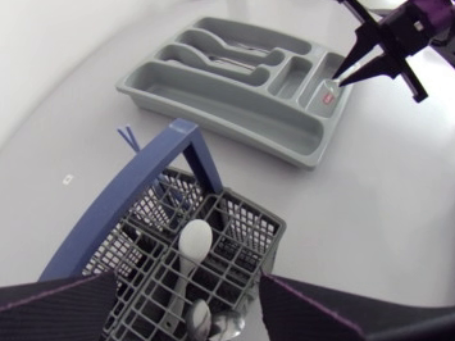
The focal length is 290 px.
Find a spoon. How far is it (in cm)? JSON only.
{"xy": [196, 232], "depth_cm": 22.7}
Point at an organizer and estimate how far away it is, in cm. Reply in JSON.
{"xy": [280, 109], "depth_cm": 41.0}
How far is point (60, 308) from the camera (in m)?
0.066
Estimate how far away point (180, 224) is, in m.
0.239
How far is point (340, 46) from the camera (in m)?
0.525
